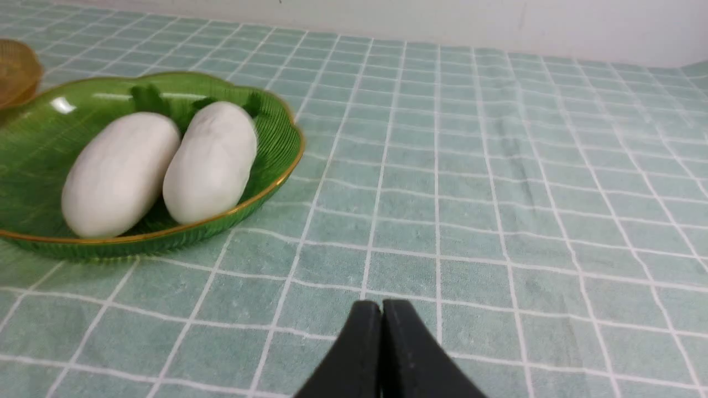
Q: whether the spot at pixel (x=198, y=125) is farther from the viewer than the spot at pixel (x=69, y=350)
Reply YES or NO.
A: YES
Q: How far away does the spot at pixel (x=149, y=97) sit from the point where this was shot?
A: About 0.446 m from the camera.
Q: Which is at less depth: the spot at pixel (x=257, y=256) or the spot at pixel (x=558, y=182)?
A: Pretty sure it's the spot at pixel (x=257, y=256).
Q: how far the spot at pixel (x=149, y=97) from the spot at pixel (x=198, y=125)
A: Approximately 0.109 m.
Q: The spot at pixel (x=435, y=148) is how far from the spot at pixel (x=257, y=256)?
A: That's roughly 0.219 m.
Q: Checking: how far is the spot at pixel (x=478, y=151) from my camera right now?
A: 0.484 m or so.
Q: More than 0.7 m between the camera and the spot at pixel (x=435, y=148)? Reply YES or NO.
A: NO
